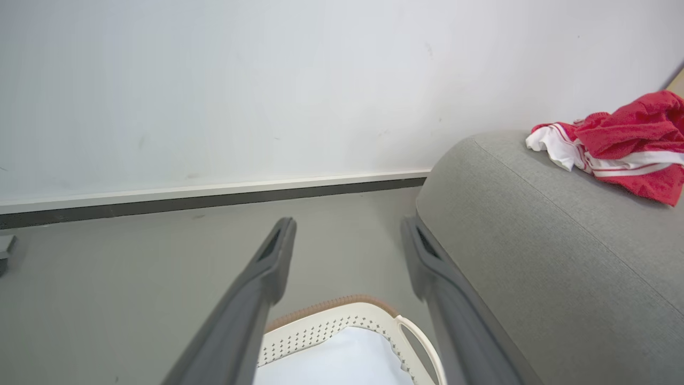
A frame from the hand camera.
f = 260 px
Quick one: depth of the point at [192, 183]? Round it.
63 centimeters
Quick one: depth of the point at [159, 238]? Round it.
59 centimeters
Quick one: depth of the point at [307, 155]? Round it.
70 centimeters
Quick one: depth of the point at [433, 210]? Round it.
62 centimeters
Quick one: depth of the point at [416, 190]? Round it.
94 centimeters
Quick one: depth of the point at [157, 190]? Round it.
61 centimeters
